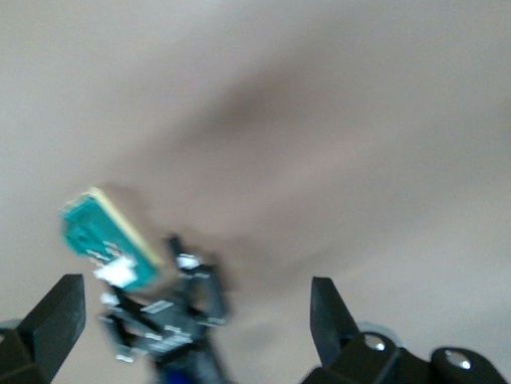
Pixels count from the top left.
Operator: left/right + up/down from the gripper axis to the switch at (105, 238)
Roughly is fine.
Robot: It's 11 centimeters left and 6 centimeters down in the gripper's frame.
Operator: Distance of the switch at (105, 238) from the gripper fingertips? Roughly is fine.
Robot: The switch at (105, 238) is 26 centimeters away.
